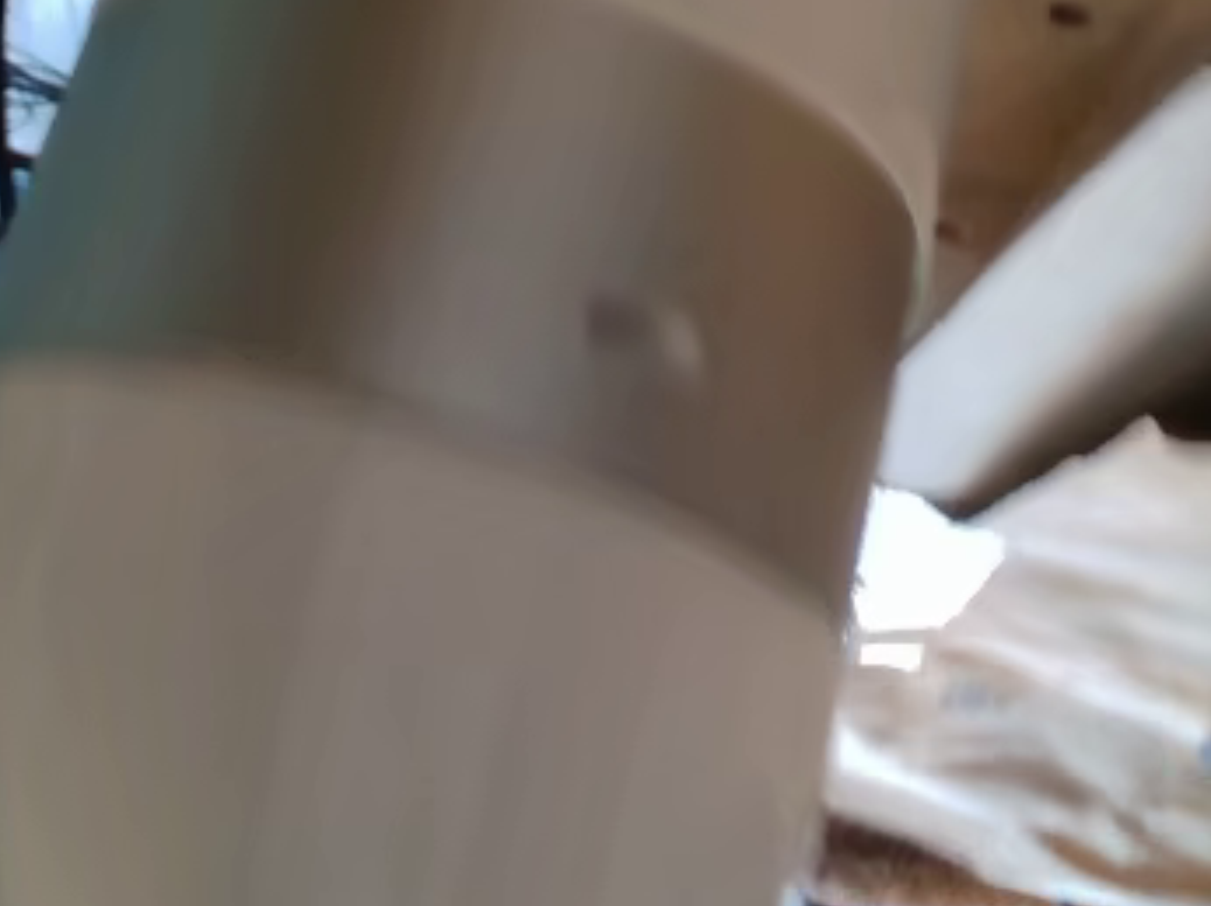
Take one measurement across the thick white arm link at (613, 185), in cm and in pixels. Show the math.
Real size: about 8.2 cm
Edge pixels: (73, 82), (922, 244)
Size in pixels = sqrt((922 - 73)^2 + (244 - 82)^2) = 864 px
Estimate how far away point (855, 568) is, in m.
0.196
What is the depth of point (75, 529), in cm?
16.8
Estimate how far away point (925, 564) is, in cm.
49.9
